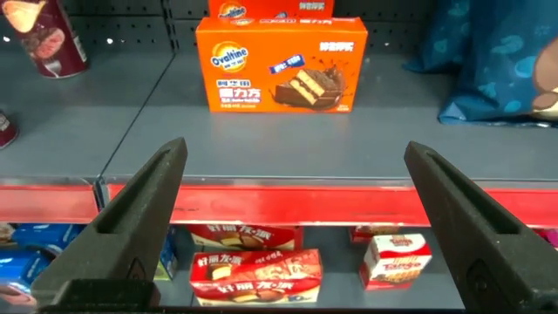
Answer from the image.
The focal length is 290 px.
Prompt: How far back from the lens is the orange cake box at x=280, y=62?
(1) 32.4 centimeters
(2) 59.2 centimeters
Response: (1) 32.4 centimeters

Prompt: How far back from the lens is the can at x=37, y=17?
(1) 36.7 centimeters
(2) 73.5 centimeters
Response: (1) 36.7 centimeters

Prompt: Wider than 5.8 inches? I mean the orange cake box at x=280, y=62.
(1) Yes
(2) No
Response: (2) No

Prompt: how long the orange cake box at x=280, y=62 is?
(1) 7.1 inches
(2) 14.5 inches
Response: (1) 7.1 inches

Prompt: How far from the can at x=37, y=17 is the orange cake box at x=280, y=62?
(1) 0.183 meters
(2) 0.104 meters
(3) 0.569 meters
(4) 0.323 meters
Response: (4) 0.323 meters

